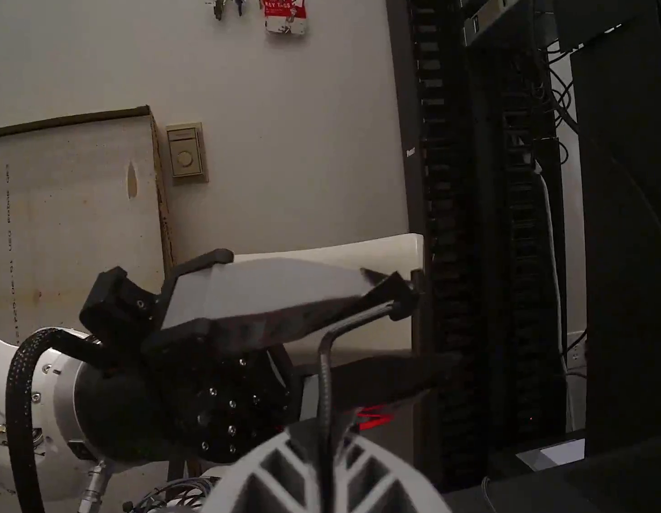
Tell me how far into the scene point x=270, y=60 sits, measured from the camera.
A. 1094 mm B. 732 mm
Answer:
A
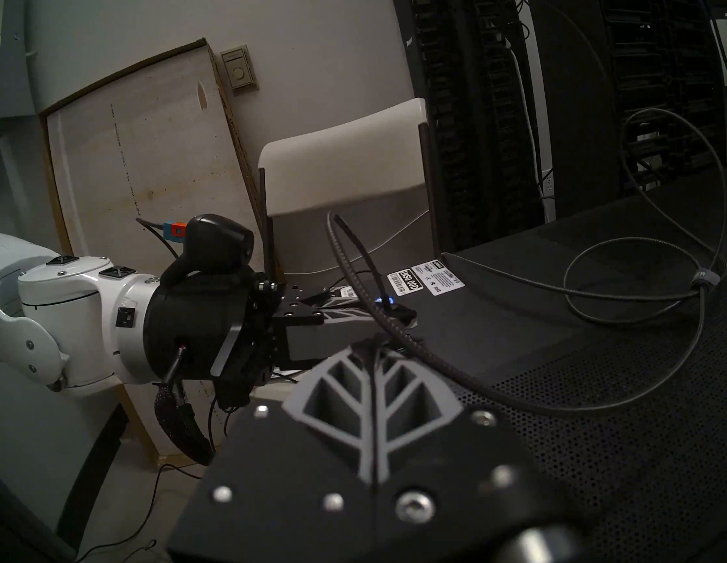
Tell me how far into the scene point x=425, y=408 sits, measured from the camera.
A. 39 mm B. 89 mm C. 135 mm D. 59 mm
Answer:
B
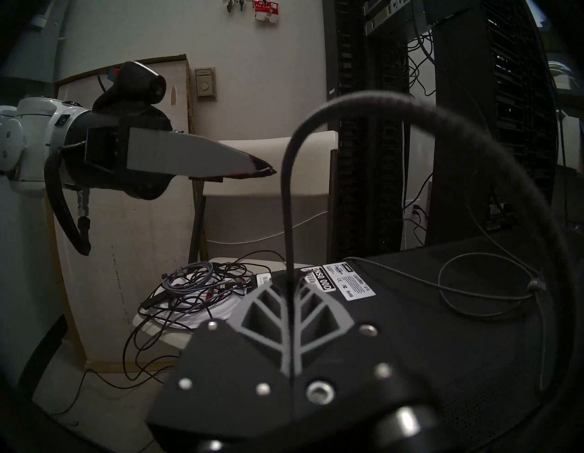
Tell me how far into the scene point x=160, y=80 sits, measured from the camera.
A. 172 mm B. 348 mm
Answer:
A
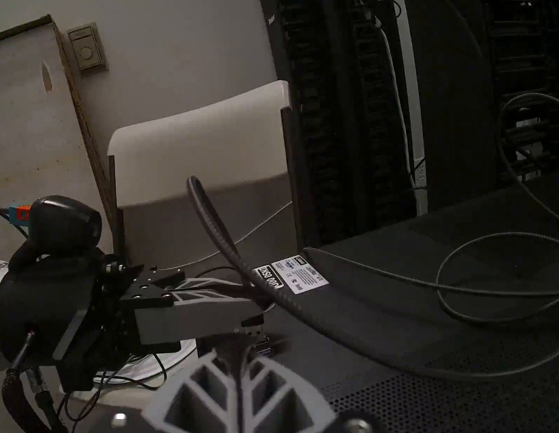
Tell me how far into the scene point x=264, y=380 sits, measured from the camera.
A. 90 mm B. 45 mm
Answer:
A
